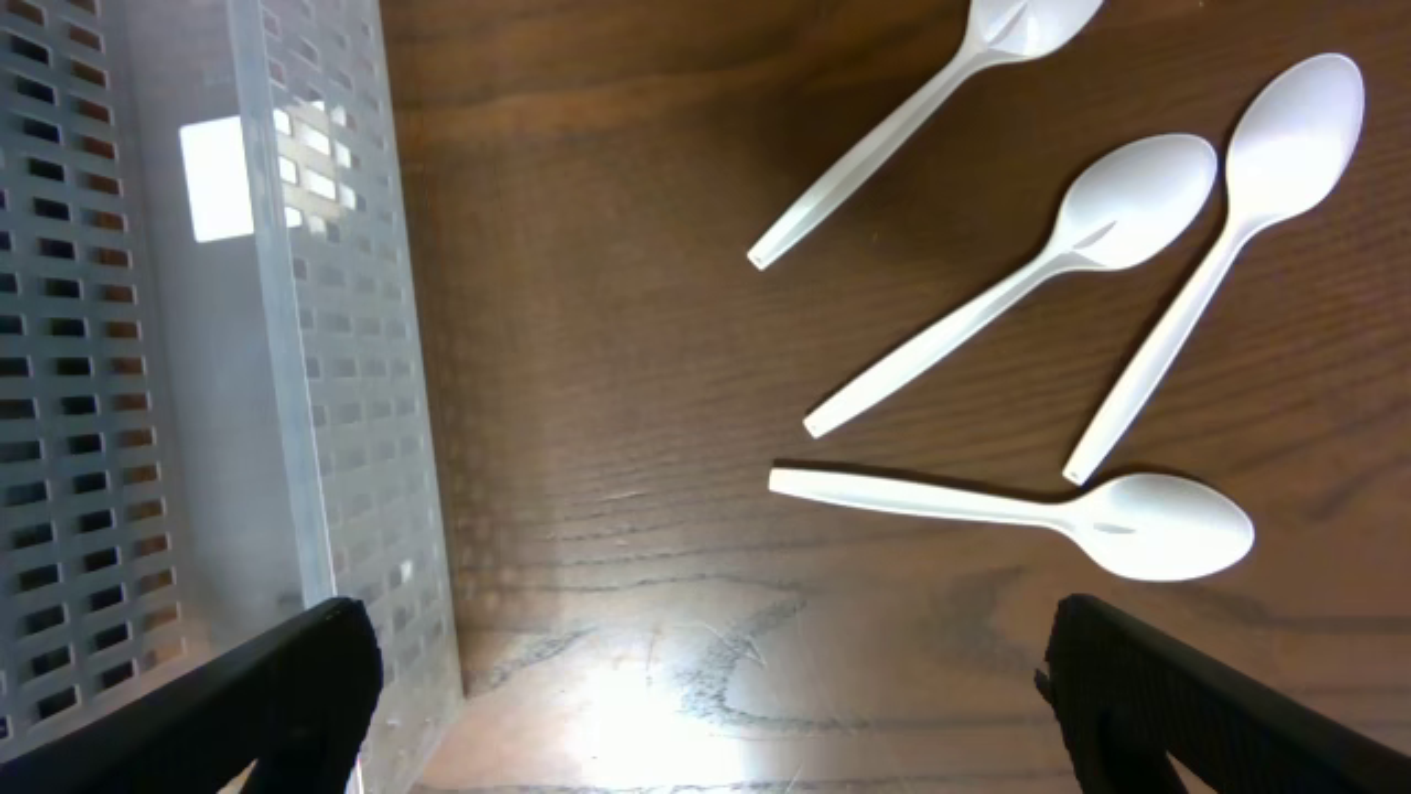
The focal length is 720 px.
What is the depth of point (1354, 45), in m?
0.237
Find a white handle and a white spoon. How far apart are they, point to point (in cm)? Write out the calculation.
White handle: pixel (1158, 351), depth ≈ 24.4 cm
White spoon: pixel (1301, 124), depth ≈ 23.7 cm
Difference across the image ≈ 8.7 cm
Depth difference = 24.4 - 23.7 = 0.7 cm
Total distance = √(difference across the image² + depth difference²) = √(8.7² + 0.7²) = 8.7 cm
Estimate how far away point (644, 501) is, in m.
0.264
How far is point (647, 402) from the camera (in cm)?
26.3
